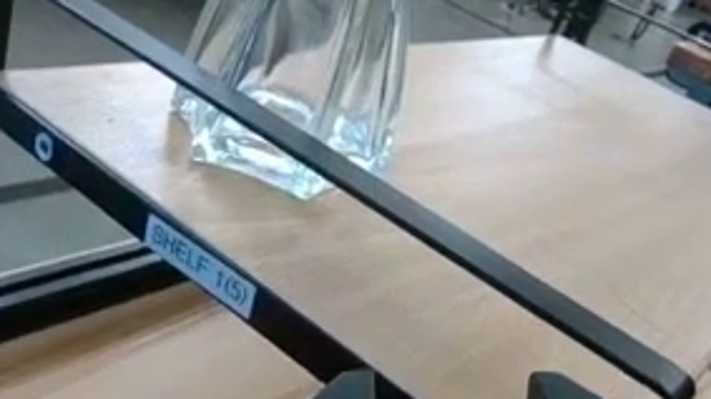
Query: ok so the surface at x=3, y=347 and the surface at x=571, y=48, which one is further away from the camera in this shot
Reply in plain English.
Result: Of the surface at x=3, y=347 and the surface at x=571, y=48, the one sitting further away is the surface at x=571, y=48.
Query: Is the surface at x=684, y=43 set back farther from the camera than the surface at x=621, y=237? (yes/no)
Result: Yes
Query: Find the real distance, not the image one, between the surface at x=571, y=48 and the surface at x=322, y=66. Round it. Reply in plain English.
Result: The surface at x=571, y=48 and the surface at x=322, y=66 are 34 cm apart.
Query: Camera-wise, the surface at x=358, y=96 or the surface at x=270, y=395, which is closer? Reply in plain English.
Result: Looking at the surface at x=358, y=96 and the surface at x=270, y=395, what sits nearer the lens is the surface at x=358, y=96.
